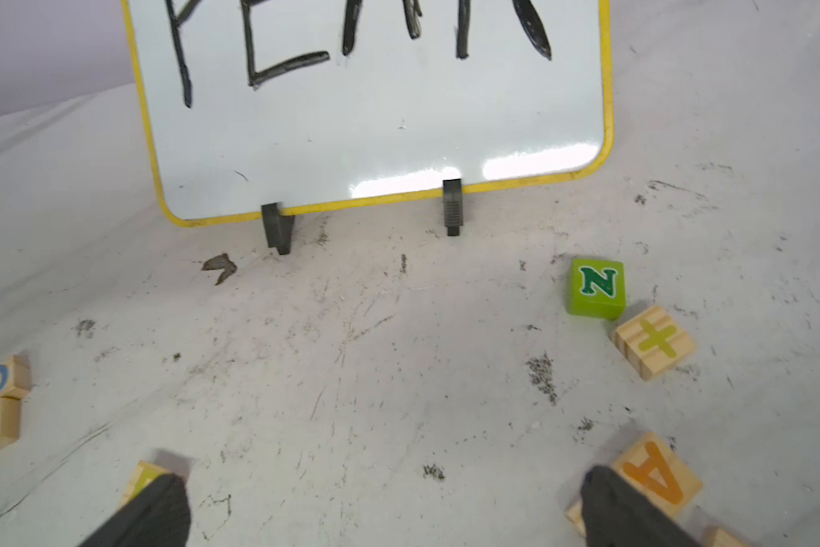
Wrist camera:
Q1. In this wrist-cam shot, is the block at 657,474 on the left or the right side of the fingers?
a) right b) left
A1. a) right

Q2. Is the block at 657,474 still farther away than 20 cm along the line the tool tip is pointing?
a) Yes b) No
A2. b) No

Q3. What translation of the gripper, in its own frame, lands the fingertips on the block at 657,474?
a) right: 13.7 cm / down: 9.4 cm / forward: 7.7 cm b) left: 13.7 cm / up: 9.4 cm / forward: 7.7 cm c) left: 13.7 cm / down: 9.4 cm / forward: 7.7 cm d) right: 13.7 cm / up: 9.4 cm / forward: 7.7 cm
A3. a) right: 13.7 cm / down: 9.4 cm / forward: 7.7 cm

